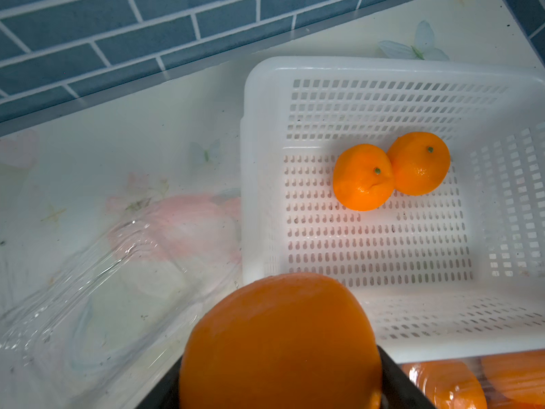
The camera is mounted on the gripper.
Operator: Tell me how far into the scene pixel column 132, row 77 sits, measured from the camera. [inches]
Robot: 13.5 in
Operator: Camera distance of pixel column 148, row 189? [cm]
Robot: 30.6 cm
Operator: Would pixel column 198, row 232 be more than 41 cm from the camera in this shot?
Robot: no
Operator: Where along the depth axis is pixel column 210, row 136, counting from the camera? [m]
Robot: 0.326 m
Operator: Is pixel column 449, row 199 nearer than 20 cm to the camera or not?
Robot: no
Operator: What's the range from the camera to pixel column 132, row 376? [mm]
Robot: 257 mm
